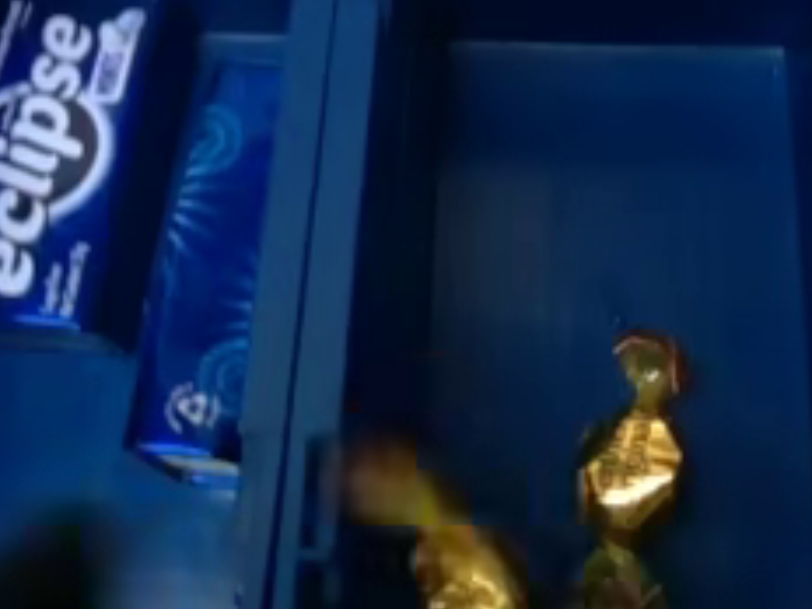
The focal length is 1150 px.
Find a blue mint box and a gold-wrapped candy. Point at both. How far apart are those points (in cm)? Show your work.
Blue mint box: at (215, 232), depth ≈ 21.4 cm
Gold-wrapped candy: at (635, 460), depth ≈ 22.5 cm
Offset in the image plane ≈ 9.1 cm
Depth offset = 22.5 - 21.4 = 1.1 cm
Straight-line distance = √(offset in the image plane² + depth offset²) = √(9.1² + 1.1²) = 9.2 cm
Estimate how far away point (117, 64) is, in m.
0.244
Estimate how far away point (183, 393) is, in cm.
20.3
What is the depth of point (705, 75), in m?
0.269
